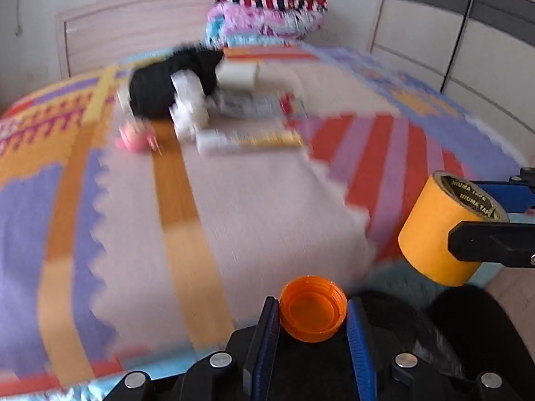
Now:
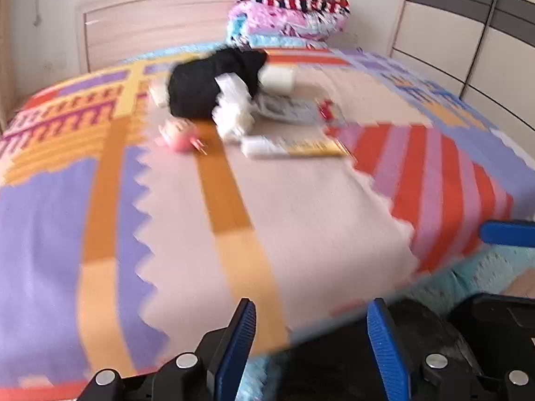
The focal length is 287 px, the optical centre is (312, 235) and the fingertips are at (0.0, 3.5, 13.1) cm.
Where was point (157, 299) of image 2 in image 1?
[106, 294]
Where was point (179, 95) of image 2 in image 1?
[138, 97]
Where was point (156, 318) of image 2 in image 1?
[105, 312]
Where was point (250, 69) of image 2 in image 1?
[206, 67]
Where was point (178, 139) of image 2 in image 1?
[135, 140]
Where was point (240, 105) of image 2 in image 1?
[194, 102]
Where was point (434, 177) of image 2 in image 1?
[397, 164]
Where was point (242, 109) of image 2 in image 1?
[196, 106]
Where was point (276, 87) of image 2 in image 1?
[236, 84]
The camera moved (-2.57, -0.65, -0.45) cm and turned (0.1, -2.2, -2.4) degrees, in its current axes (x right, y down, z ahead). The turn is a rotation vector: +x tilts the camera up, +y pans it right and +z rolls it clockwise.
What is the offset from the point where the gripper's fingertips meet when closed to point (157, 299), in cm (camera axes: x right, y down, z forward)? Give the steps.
In image 1: (106, 294)
Lens distortion: too large to triangulate
Depth ≈ 13.0 cm
Right of the camera ≈ -8.0 cm
Down from the camera ≈ 3.3 cm
Offset = (right, down, depth) − fingertips = (-8.0, 3.3, 13.0) − (0.0, 3.5, 13.1) = (-8.0, -0.2, -0.1) cm
If I closed now, would that point be between the fingertips? no
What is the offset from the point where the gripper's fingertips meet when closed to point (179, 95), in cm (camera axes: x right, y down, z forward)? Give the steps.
In image 1: (138, 97)
Lens distortion: too large to triangulate
Depth ≈ 21.6 cm
Right of the camera ≈ -12.0 cm
Down from the camera ≈ -12.7 cm
Offset = (right, down, depth) − fingertips = (-12.0, -12.7, 21.6) − (0.0, 3.5, 13.1) = (-12.0, -16.2, 8.5) cm
If I closed now, would that point be between the fingertips? no
